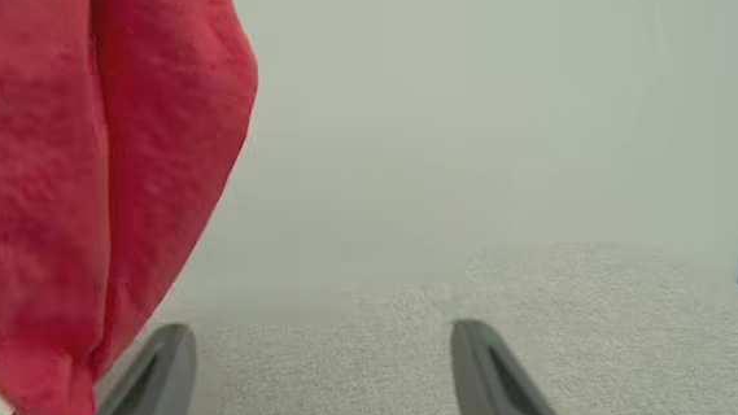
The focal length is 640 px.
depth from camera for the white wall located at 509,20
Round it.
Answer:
80 centimetres.
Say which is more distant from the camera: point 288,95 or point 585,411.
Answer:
Probably point 288,95.
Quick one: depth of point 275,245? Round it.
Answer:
Roughly 83 centimetres from the viewpoint.
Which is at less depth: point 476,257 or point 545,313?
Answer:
It looks like point 545,313 is nearer.
